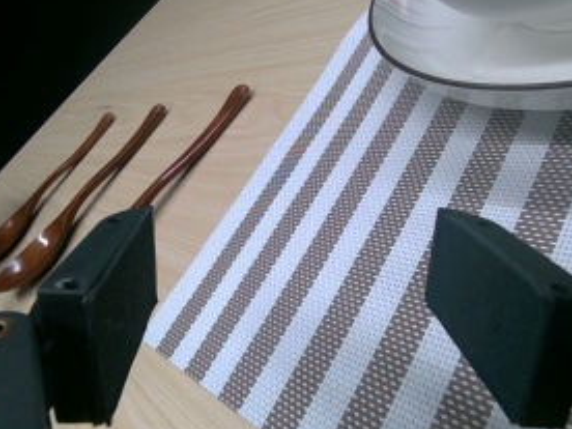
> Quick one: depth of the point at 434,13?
20.8cm
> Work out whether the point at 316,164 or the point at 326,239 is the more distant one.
the point at 316,164
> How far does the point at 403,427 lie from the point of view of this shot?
12.1cm
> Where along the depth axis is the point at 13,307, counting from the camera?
28.8cm
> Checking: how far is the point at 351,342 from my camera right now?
14.3cm
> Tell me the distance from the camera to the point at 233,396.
15.4cm
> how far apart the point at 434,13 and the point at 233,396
18.4cm
